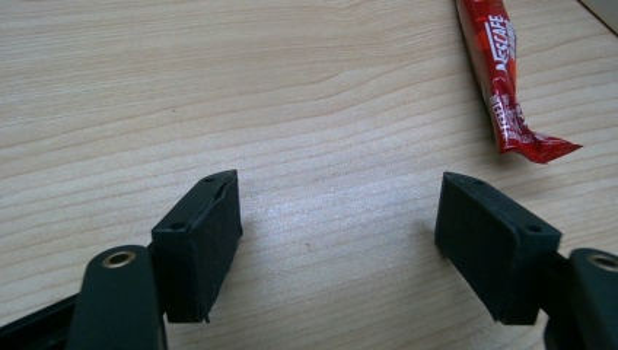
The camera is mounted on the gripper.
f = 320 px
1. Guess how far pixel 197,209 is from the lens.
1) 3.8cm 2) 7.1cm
2
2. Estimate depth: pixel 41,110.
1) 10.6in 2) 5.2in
2
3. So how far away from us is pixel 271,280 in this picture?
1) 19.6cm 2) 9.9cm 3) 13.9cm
2
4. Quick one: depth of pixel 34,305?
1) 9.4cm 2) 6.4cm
1
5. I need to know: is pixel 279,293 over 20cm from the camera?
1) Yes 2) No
2
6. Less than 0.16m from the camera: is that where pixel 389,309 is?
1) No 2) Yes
2
